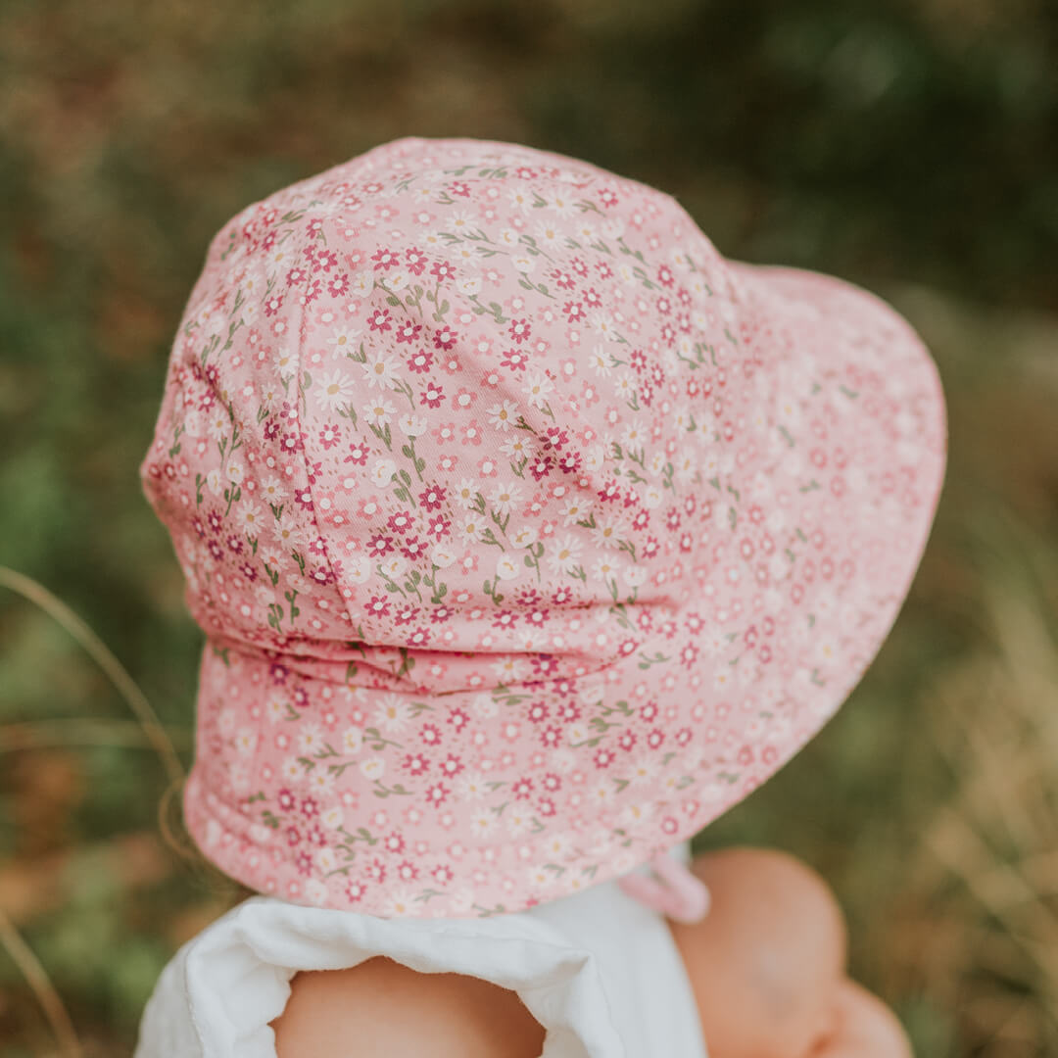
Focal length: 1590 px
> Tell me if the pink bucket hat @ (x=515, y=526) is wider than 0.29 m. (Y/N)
N.
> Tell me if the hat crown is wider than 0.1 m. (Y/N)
Y.
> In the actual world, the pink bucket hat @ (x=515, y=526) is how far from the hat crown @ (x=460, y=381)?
Approximately 0.038 m.
